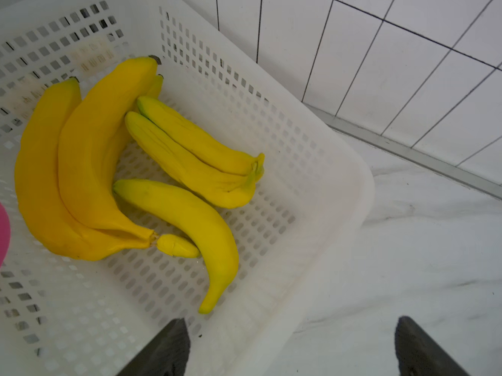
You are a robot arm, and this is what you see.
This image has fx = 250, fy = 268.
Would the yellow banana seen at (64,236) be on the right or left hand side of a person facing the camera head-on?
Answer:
right
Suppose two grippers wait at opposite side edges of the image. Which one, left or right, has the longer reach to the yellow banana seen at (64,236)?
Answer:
right
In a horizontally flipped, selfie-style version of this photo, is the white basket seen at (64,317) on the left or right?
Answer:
right
